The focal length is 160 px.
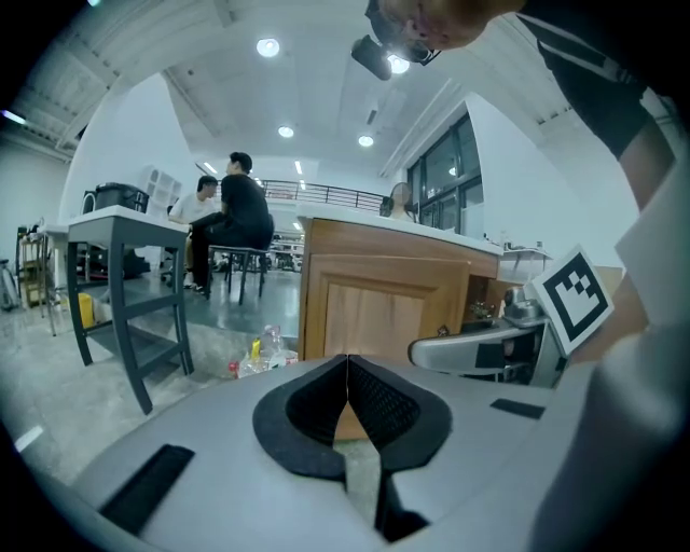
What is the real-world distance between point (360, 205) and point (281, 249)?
3.520m

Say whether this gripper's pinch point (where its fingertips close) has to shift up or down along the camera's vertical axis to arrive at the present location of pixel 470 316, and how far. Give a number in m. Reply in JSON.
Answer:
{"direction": "down", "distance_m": 0.085}

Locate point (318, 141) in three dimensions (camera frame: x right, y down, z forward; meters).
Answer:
(-1.035, -5.137, 5.136)

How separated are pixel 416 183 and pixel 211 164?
7.949 metres

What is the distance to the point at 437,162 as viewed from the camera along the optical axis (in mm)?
3843

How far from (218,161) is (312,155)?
152.13 inches

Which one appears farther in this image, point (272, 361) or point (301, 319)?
point (272, 361)

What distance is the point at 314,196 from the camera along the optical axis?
588.6 cm

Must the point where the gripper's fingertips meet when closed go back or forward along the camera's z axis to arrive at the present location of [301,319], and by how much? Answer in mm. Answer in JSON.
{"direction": "forward", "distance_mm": 214}

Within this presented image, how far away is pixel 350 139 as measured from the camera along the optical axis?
489.6cm

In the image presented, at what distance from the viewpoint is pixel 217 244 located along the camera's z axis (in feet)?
3.300

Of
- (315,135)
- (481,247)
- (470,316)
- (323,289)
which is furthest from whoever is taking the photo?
(315,135)

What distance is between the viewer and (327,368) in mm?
90

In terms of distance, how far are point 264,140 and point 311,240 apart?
294.11 inches

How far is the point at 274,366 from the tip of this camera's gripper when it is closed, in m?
0.532

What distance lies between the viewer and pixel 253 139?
15.298 ft

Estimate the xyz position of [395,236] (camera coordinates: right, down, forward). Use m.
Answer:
(0.106, -0.087, 0.340)

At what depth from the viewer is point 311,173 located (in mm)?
5728

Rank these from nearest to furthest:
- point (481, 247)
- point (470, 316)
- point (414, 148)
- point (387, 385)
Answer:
point (387, 385) → point (481, 247) → point (470, 316) → point (414, 148)

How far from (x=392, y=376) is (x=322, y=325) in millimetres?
261

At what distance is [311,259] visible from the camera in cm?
32.0

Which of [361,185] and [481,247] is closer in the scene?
[481,247]

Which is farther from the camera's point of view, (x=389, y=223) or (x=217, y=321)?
(x=217, y=321)

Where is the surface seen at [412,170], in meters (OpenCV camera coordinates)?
(2.383, -3.810, 5.040)

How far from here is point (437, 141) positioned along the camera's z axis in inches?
143.30

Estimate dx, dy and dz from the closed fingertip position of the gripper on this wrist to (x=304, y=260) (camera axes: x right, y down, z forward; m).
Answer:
(-0.090, -0.086, 0.209)

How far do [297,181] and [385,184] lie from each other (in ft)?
11.796
